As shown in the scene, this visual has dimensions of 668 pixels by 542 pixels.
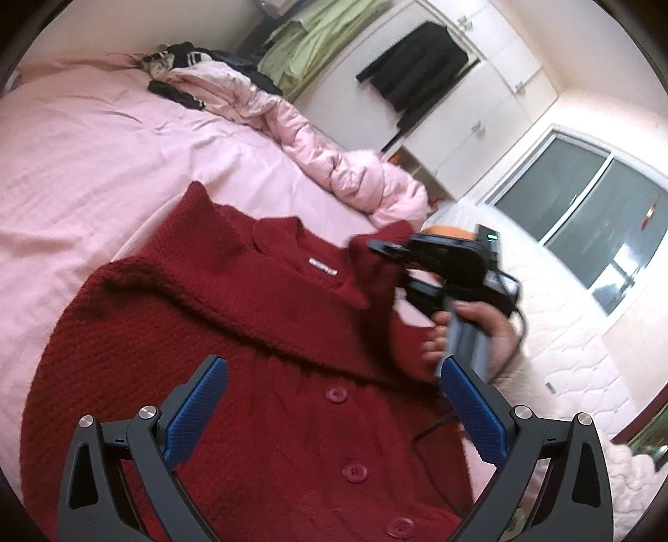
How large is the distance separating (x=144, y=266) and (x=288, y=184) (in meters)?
0.522

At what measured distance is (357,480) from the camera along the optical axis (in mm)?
175

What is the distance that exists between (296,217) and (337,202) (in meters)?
0.425

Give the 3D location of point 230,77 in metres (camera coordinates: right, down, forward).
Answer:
(-0.369, -0.742, 0.647)

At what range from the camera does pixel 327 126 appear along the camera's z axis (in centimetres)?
144.4

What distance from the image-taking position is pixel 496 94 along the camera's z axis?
46.83 inches

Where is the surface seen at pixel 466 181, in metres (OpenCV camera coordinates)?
(1.022, -0.779, 1.667)

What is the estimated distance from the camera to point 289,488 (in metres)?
0.144

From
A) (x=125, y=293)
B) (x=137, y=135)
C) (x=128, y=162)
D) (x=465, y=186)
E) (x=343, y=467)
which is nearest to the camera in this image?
(x=125, y=293)

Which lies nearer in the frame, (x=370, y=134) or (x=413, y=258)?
(x=413, y=258)

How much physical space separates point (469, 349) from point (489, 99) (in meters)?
1.997

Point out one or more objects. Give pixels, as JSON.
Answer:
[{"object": "pink-sheeted bed", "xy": [104, 166]}]

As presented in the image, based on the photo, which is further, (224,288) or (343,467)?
(224,288)

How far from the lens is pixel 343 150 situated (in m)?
1.547

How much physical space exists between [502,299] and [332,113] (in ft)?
5.362

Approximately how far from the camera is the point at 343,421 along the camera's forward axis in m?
0.229

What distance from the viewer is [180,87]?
0.544m

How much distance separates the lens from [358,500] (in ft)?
0.522
